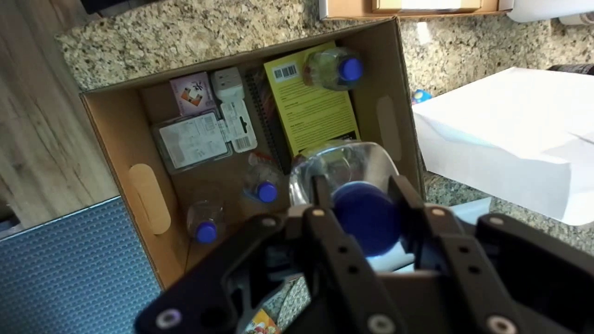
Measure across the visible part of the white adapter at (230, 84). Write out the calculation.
Actual span: about 5.1 cm
Endpoints: (213, 89), (241, 82)
Apparent span = sqrt((241 - 213)^2 + (89 - 82)^2) = 29 px
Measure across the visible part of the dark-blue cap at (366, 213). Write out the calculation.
Actual span: about 3.4 cm
Endpoints: (343, 186), (393, 245)
Apparent span = sqrt((393 - 343)^2 + (245 - 186)^2) = 77 px
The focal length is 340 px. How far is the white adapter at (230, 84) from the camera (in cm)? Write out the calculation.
Depth = focal length * actual span / apparent span = 340 * 5.1 / 29 = 59.8 cm
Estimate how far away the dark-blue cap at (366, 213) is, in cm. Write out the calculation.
Depth = focal length * actual span / apparent span = 340 * 3.4 / 77 = 15.0 cm
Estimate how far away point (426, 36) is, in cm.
71.2
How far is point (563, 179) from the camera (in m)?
0.371
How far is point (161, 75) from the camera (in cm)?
43.4
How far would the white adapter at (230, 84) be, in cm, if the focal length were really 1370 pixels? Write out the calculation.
Depth = focal length * actual span / apparent span = 1370 * 5.1 / 29 = 240.9 cm
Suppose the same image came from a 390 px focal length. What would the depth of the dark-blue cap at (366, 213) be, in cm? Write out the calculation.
Depth = focal length * actual span / apparent span = 390 * 3.4 / 77 = 17.2 cm
